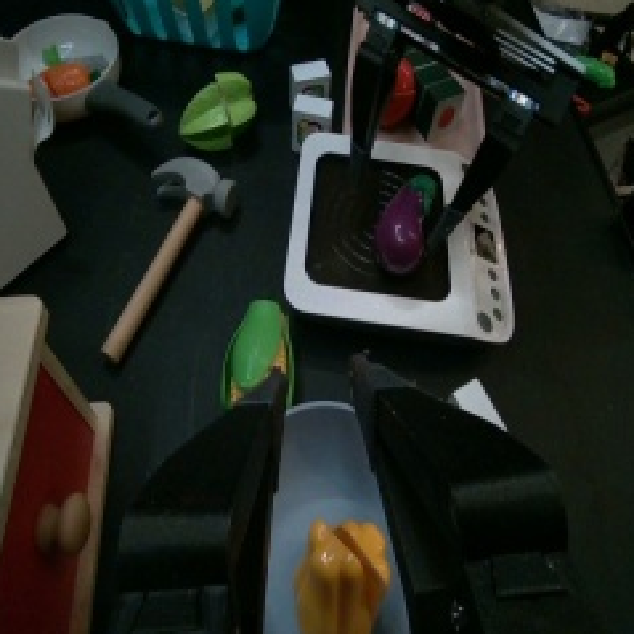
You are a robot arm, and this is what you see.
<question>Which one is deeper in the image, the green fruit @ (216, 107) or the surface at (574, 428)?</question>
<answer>The green fruit @ (216, 107).</answer>
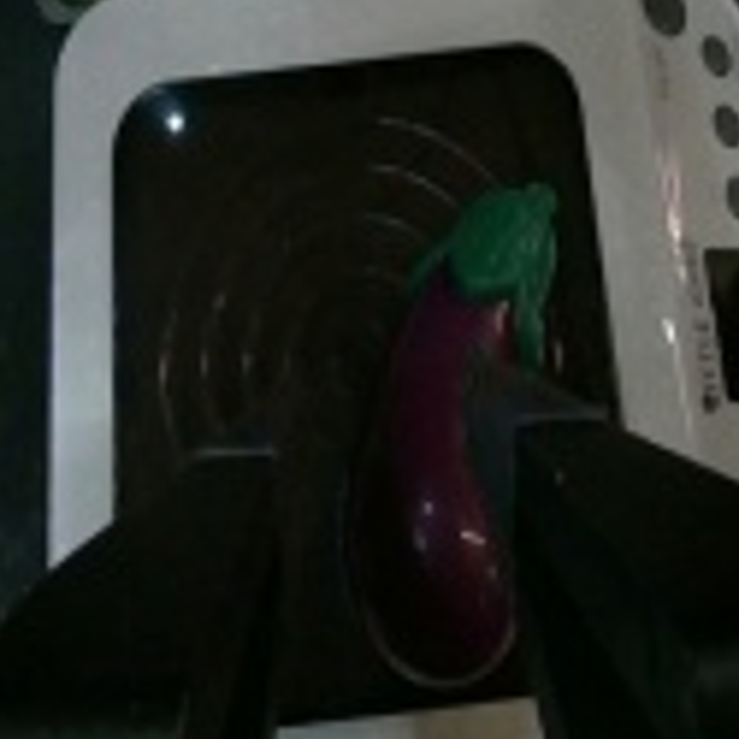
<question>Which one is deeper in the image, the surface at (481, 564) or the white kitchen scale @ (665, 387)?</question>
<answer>The white kitchen scale @ (665, 387).</answer>
